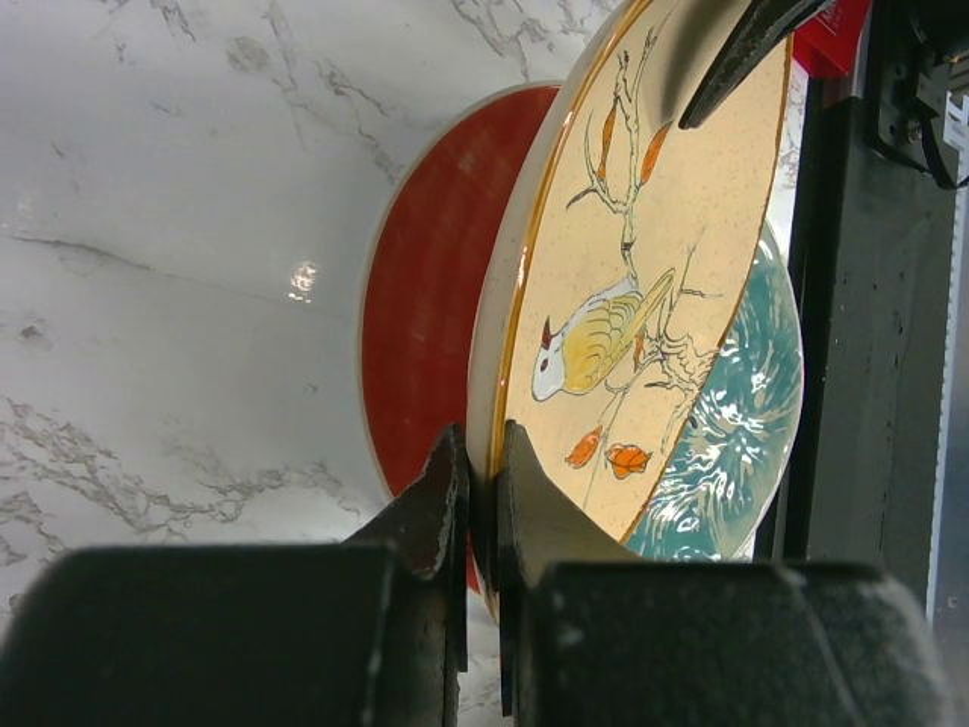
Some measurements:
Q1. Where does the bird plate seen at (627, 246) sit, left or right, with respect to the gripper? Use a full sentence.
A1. The lateral correction needed for the bird plate seen at (627, 246) is to the right.

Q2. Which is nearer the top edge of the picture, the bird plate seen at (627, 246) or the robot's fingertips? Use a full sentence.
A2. The bird plate seen at (627, 246) is closer to the top edge than the robot's fingertips.

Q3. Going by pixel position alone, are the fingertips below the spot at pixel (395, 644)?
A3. No.

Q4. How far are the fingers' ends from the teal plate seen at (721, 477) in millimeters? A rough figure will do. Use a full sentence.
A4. The teal plate seen at (721, 477) is located 164 mm from the end effector's fingertips.

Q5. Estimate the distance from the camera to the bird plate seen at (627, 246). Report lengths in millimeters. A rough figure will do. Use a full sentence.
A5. The range from the camera to the bird plate seen at (627, 246) is 174 mm.

